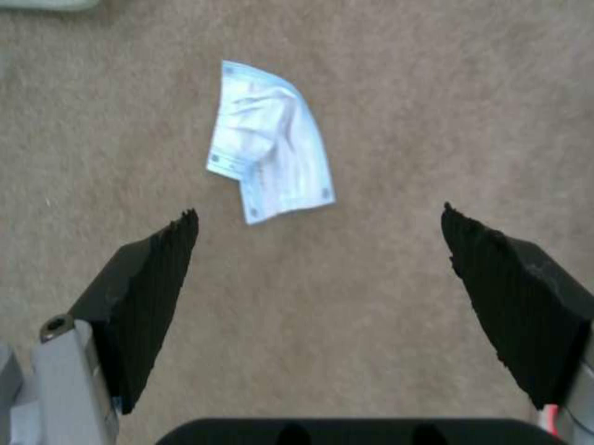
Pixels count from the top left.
A gripper closing on the crumpled tissue needs an opening of about 107 mm.
